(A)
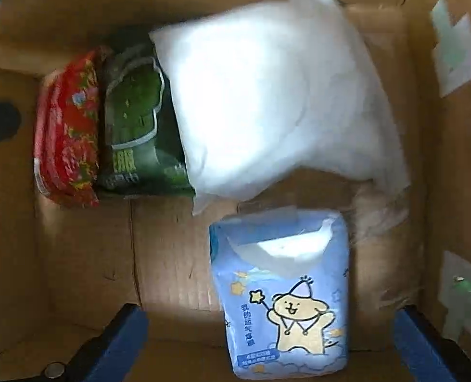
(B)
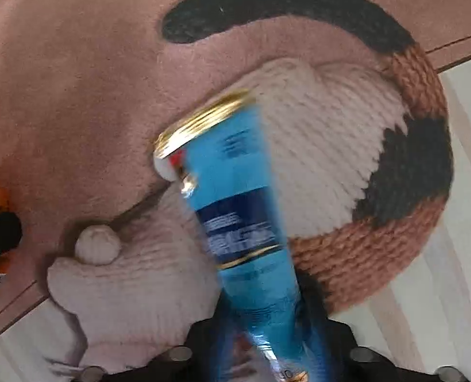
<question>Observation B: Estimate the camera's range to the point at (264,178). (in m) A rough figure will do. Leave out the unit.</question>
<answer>0.10</answer>
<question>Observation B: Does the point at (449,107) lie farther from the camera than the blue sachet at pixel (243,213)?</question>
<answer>Yes</answer>
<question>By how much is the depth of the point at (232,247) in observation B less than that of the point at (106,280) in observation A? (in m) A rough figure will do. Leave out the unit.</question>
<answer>0.09</answer>
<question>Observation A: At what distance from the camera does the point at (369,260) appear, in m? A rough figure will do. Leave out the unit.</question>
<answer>0.15</answer>
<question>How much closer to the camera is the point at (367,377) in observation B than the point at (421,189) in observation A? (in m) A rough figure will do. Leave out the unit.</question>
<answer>0.08</answer>
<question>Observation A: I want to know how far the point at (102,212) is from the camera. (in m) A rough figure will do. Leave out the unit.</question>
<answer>0.18</answer>
